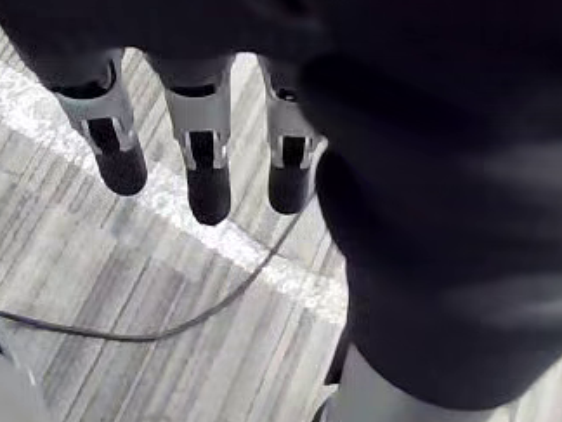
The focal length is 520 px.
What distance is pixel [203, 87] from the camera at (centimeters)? Pixel [203, 87] sits about 14.3 centimeters away.
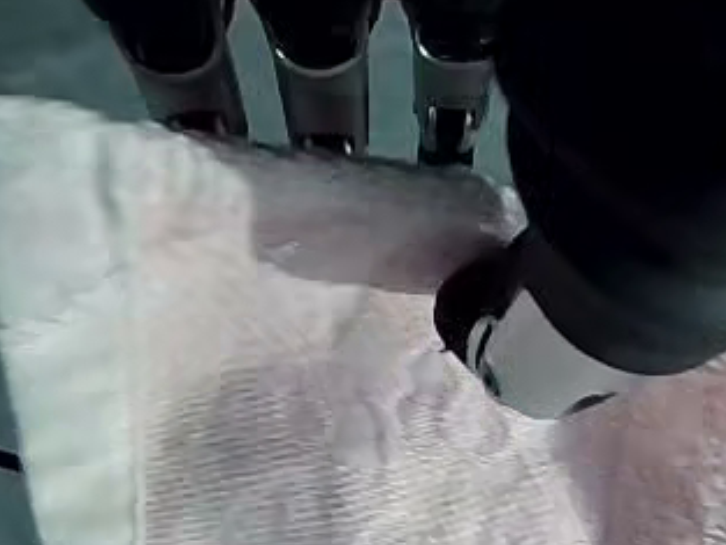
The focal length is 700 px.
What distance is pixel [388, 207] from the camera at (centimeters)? Pixel [388, 207] sits about 14.1 centimeters away.
